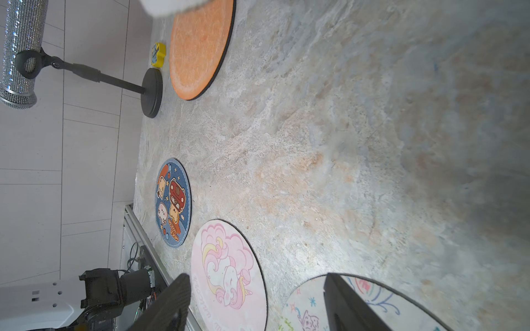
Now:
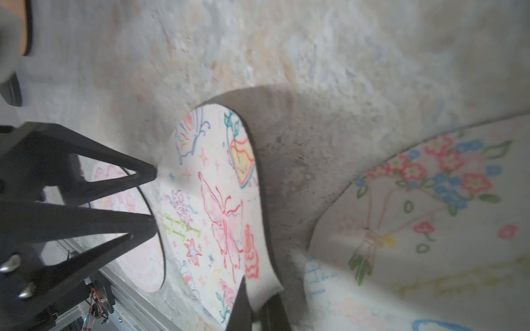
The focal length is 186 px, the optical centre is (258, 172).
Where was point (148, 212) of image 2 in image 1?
[264, 298]
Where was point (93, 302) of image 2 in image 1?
[149, 302]
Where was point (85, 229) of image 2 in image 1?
moved
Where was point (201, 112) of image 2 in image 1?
[388, 298]
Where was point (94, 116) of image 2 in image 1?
[240, 191]
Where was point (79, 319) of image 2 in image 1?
[137, 315]
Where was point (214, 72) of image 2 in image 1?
[423, 286]
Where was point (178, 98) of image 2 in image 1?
[362, 264]
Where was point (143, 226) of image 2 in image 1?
moved
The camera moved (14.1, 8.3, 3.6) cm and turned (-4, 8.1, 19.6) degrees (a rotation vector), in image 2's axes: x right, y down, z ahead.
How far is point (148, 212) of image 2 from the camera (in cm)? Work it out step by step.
In image 1: (264, 298)
Lens distortion: small, but non-square pixels can throw off triangulation
Depth ≈ 20.4 cm
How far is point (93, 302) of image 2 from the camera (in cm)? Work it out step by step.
In image 1: (149, 302)
Lens distortion: small, but non-square pixels can throw off triangulation
Depth ≈ 40.2 cm
